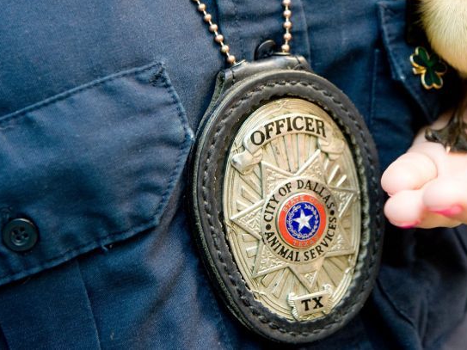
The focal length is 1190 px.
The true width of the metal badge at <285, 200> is seven centimetres.
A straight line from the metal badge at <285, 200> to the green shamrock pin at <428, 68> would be nine centimetres long.
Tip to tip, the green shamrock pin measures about two centimetres.
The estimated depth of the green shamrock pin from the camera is forty-eight centimetres.
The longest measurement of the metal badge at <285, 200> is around ten centimetres.
